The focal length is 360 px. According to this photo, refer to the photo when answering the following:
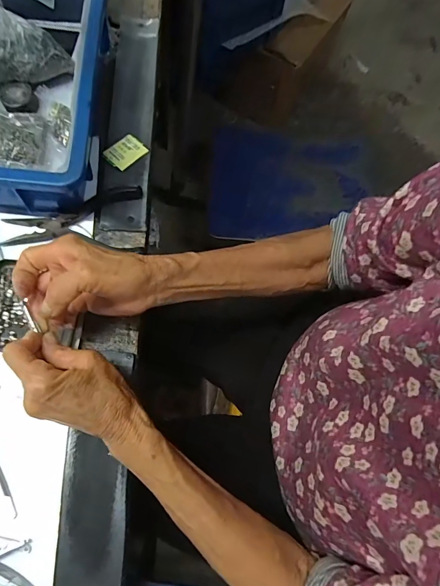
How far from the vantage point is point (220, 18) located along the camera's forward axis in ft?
3.78

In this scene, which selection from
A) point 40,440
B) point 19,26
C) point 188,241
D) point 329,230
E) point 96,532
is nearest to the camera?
point 96,532

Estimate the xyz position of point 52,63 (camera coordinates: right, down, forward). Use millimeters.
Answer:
(-202, -261, 433)

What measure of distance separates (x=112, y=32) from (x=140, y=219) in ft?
0.99

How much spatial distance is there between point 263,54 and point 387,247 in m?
1.26

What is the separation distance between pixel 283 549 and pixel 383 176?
1.43 m

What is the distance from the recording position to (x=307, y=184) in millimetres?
1215

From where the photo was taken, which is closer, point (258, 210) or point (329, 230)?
point (329, 230)

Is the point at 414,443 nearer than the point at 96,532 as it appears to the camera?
Yes

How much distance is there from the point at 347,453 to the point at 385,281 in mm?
163

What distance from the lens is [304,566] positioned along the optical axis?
256mm

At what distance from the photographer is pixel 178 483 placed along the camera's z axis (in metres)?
0.24

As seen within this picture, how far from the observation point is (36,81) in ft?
1.42

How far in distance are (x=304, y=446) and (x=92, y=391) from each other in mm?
202

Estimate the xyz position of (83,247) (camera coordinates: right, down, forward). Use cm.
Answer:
(-10.9, -3.2, 27.0)

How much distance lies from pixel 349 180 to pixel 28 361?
1.22 metres

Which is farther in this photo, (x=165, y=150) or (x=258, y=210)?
(x=165, y=150)

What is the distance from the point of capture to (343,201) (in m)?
1.22

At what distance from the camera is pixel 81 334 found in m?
0.34

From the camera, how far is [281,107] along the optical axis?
5.251ft

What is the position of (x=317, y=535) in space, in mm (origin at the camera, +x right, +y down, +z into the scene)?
(79, 207, 288)

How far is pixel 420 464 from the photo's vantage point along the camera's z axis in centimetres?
22.1

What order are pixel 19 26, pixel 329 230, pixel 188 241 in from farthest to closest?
pixel 188 241, pixel 19 26, pixel 329 230
